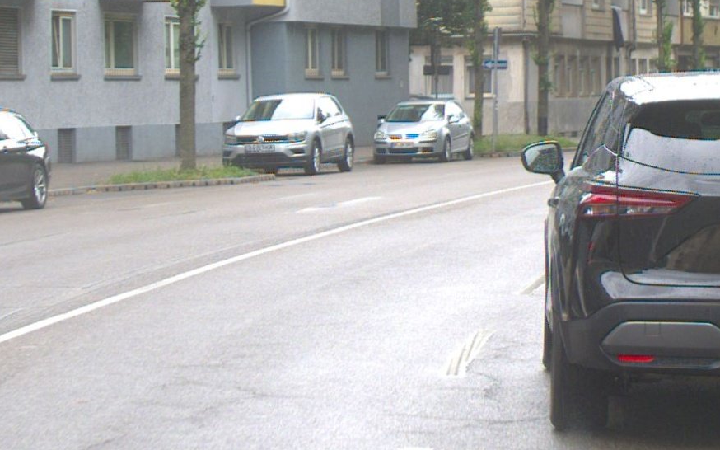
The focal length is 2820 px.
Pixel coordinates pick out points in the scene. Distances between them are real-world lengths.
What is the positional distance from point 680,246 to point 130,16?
50640mm

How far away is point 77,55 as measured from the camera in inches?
2320

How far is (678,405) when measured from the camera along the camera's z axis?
11497 millimetres

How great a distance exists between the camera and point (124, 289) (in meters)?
22.4

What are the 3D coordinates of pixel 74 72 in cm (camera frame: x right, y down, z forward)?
(-597, -315, 5883)

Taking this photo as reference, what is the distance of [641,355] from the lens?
11286 mm

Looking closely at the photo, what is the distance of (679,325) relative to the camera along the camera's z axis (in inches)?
449

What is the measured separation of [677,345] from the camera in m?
11.4

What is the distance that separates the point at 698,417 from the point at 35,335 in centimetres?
747

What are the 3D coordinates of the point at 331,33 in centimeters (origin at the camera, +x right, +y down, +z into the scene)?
(-72, -485, 7187)

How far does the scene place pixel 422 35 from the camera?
7895 cm

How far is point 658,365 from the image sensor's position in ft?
37.3

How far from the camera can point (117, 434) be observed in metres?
12.8

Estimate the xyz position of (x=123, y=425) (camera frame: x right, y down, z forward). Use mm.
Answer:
(-1096, 924, 13095)
